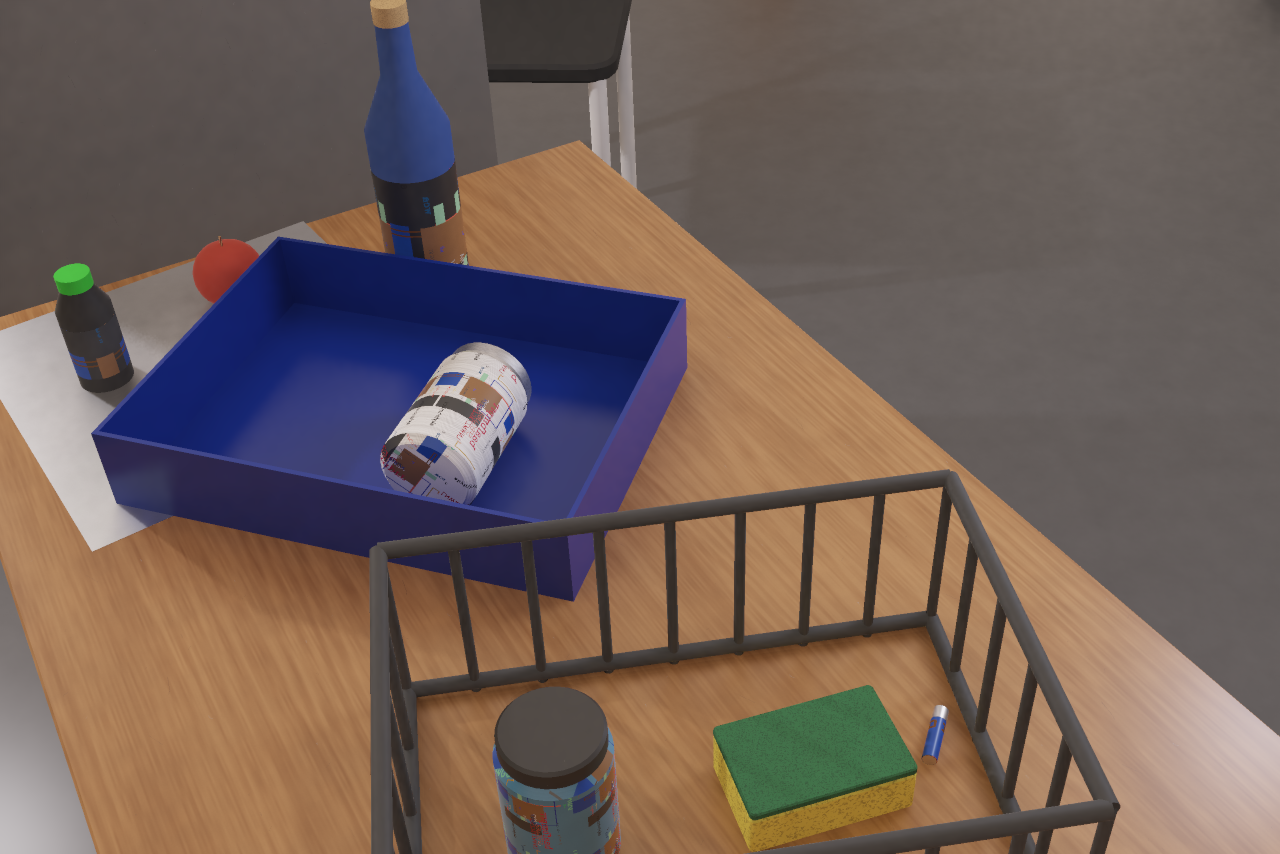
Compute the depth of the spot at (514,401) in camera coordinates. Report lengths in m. 1.17
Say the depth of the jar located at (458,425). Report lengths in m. 1.11
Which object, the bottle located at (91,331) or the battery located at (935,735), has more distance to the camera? bottle
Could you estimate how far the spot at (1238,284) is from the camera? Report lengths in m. 2.43
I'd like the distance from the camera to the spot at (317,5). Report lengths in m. 1.67
